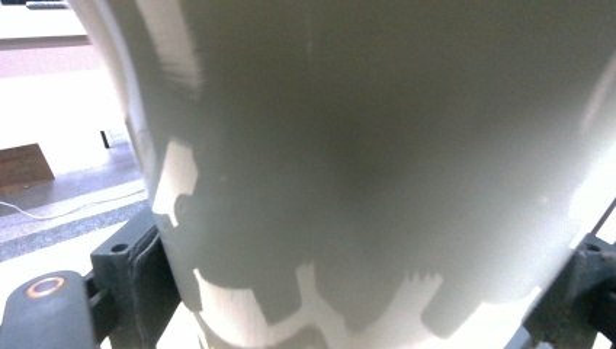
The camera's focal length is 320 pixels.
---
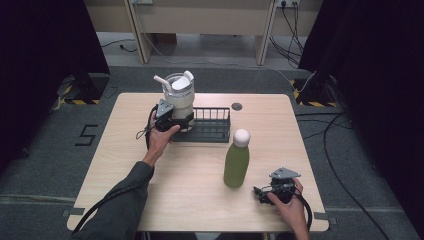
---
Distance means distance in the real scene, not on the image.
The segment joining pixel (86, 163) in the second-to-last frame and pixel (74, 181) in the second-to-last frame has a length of 0.19 meters.
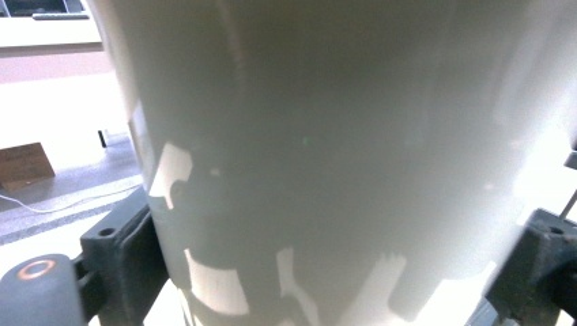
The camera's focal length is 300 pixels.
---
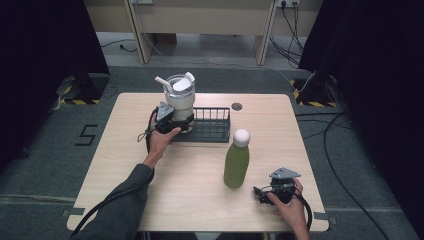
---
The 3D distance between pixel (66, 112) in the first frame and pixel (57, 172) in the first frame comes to 0.66 meters.
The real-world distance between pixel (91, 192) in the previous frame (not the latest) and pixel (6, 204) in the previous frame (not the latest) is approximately 0.43 meters.
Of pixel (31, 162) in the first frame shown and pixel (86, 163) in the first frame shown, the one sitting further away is pixel (86, 163) in the first frame shown.
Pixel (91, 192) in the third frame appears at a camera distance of 1.82 meters.
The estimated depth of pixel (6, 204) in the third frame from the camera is 1.69 meters.
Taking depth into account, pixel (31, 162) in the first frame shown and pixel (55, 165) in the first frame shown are 0.20 meters apart.
